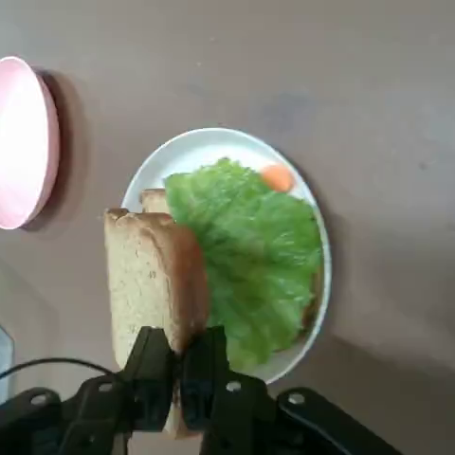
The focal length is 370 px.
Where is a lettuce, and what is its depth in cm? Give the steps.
Pixel: (255, 250)
Edge pixels: (224, 158), (289, 347)
Span in pixels = sqrt((289 - 224)**2 + (347 - 158)**2) = 200 px
Actual span ~ 12.0 cm
Depth = focal length * actual span / span in pixels = 370 * 12.0 / 200 = 22.2 cm
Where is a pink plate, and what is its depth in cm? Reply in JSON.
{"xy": [10, 142], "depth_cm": 46.3}
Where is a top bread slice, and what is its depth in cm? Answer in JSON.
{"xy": [150, 295], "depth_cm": 14.7}
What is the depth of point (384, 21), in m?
0.199
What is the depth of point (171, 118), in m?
0.300
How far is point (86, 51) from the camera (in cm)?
36.6
